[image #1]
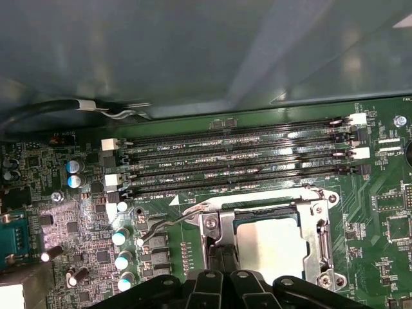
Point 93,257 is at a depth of 6 inches.
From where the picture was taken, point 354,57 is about 3 inches away.
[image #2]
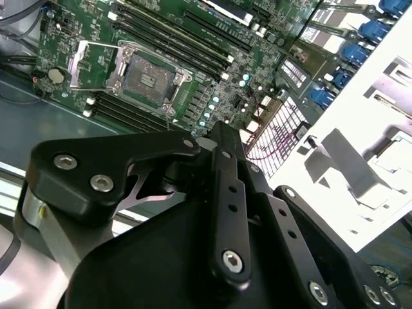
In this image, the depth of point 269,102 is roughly 13 inches.
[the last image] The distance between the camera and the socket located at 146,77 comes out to 13 inches.
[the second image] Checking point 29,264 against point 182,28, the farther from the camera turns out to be point 29,264.
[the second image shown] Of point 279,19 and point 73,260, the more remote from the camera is point 279,19.
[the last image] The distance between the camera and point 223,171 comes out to 4 inches.
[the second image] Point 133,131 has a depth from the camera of 15 inches.
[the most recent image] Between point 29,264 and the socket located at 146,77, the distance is 13 inches.
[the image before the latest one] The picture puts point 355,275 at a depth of 7 inches.
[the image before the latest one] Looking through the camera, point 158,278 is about 4 inches away.
